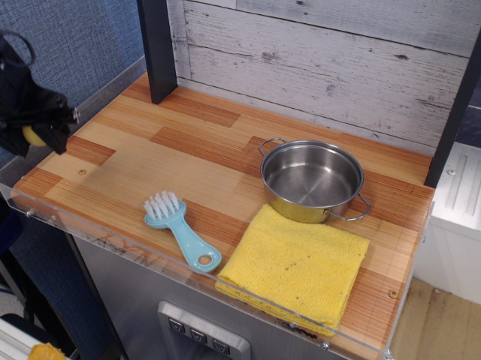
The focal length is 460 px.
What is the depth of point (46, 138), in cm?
38.5
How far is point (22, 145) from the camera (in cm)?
41.6
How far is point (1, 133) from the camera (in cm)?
38.7
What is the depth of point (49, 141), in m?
0.390
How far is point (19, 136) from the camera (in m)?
0.412
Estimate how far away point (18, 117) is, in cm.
38.0
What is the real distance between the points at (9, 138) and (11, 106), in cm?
5.6
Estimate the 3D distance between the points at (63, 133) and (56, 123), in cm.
3.4
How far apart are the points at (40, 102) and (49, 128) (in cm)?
2.3
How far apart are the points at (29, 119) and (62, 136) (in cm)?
3.9
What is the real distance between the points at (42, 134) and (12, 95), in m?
0.040
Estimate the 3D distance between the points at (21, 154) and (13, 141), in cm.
1.6
